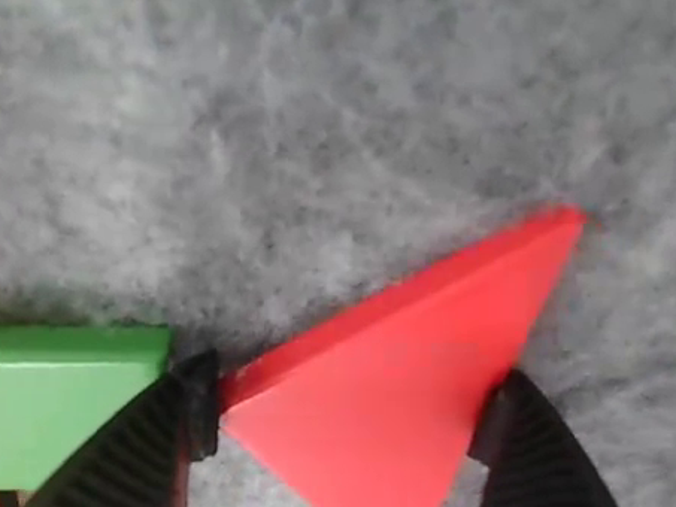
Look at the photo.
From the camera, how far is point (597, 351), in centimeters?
11.8 cm

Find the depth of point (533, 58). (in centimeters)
8.8 cm

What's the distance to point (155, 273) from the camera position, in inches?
4.3 in

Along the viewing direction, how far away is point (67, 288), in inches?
4.3 in

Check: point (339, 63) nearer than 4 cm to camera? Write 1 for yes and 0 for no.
0

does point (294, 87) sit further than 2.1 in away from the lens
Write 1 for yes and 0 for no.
1

